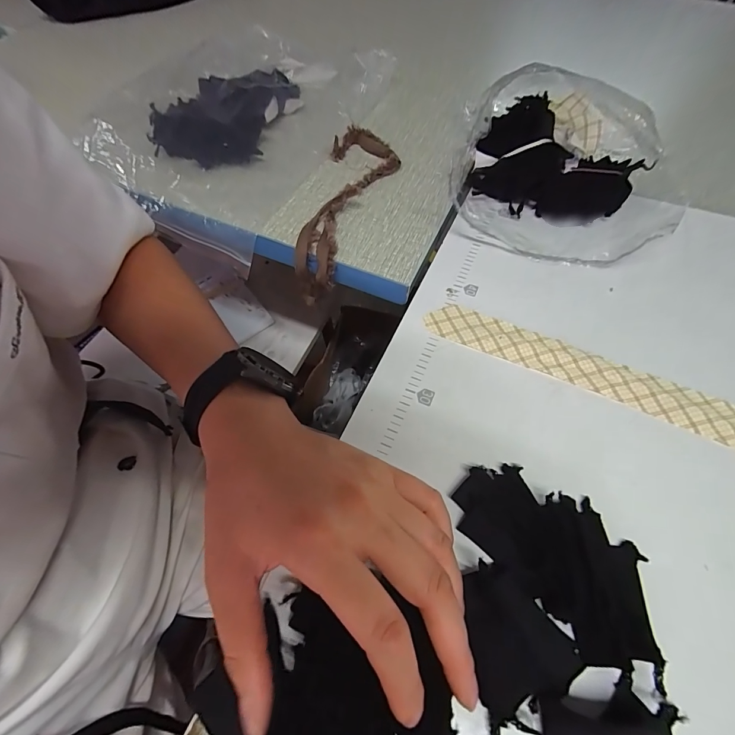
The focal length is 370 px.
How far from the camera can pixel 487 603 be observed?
16.9 centimetres

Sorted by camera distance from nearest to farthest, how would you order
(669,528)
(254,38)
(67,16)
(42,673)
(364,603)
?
(364,603) → (669,528) → (42,673) → (254,38) → (67,16)

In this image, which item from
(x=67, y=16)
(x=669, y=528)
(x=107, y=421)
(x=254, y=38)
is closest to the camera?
(x=669, y=528)

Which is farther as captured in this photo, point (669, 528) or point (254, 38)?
point (254, 38)

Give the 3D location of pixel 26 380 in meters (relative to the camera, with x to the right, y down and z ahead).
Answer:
(-0.198, 0.007, 0.217)

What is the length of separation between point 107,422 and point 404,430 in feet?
0.90

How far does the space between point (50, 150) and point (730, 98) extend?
136.4 cm

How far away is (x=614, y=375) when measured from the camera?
235 millimetres

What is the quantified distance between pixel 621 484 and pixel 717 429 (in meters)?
0.07

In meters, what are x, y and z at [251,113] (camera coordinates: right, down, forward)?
(-0.112, -0.245, 0.358)

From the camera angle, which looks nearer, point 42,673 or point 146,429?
point 42,673

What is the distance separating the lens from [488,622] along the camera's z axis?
16.7cm

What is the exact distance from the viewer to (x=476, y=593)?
171 mm

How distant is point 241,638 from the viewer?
147 millimetres

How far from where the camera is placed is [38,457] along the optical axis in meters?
0.23

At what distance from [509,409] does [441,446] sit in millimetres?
50

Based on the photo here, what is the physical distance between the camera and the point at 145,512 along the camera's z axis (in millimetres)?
315

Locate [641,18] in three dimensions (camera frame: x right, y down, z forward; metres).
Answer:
(0.498, -0.633, 0.668)

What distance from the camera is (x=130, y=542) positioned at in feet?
0.99

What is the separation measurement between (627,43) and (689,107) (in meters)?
0.34

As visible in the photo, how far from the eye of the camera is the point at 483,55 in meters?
0.89

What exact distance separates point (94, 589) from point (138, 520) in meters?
0.05

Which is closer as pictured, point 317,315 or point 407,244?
point 407,244
